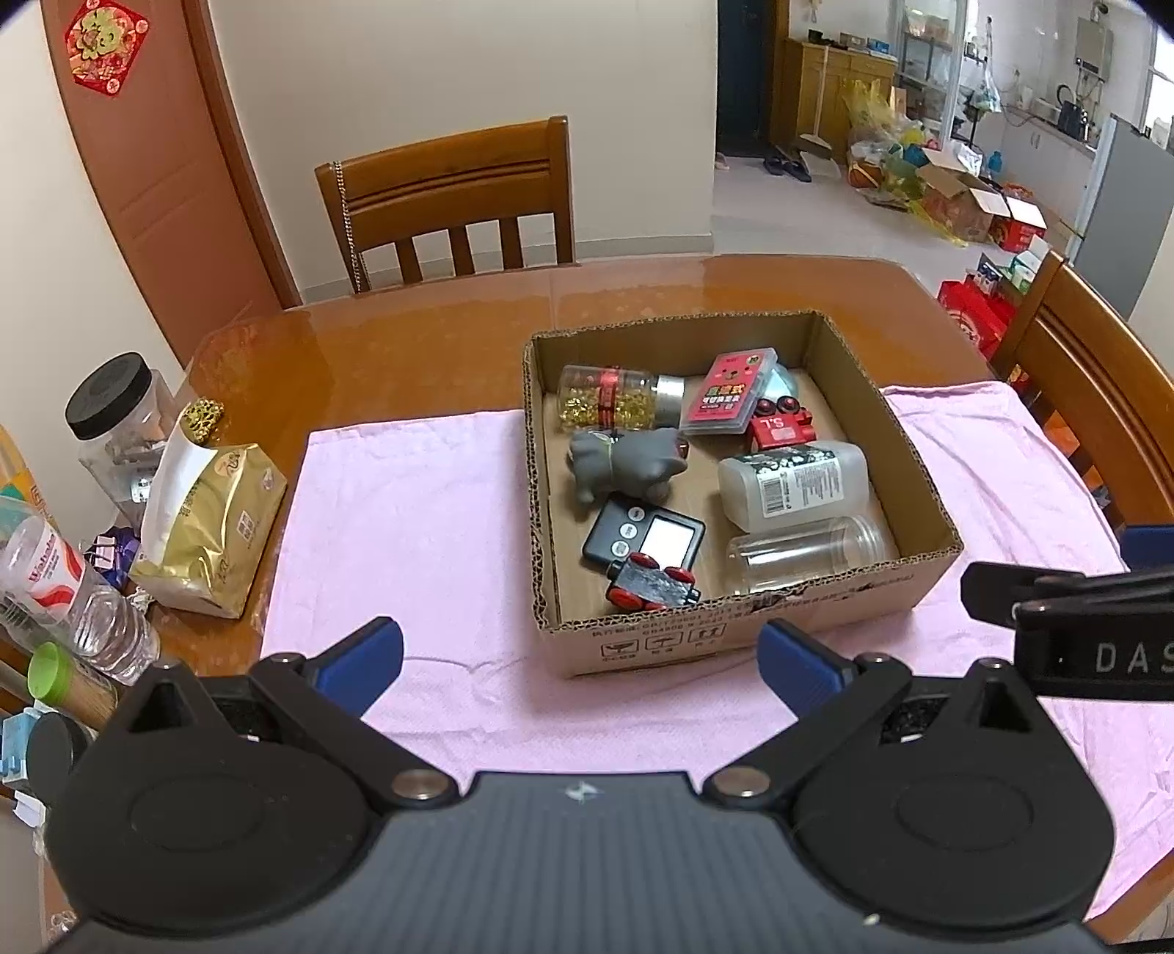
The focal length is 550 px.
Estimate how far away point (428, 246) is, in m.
1.912
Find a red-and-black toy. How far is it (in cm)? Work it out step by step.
Position in the image: (637, 588)
Endpoints: (609, 584), (693, 576)
Size in the image = sqrt((693 - 609)^2 + (584 - 576)^2) = 84 px
Physical size: about 4.6 cm
Depth = focal length * physical size / size in the image = 550 * 4.6 / 84 = 30.1 cm
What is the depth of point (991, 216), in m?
2.122
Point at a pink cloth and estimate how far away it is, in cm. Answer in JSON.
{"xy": [409, 514], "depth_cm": 40.5}
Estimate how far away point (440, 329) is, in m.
0.556
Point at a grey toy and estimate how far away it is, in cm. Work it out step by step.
Position in the image: (637, 461)
Endpoints: (571, 468), (686, 464)
Size in the image = sqrt((686 - 571)^2 + (468 - 464)^2) = 115 px
Physical size: about 7.4 cm
Depth = focal length * physical size / size in the image = 550 * 7.4 / 115 = 35.4 cm
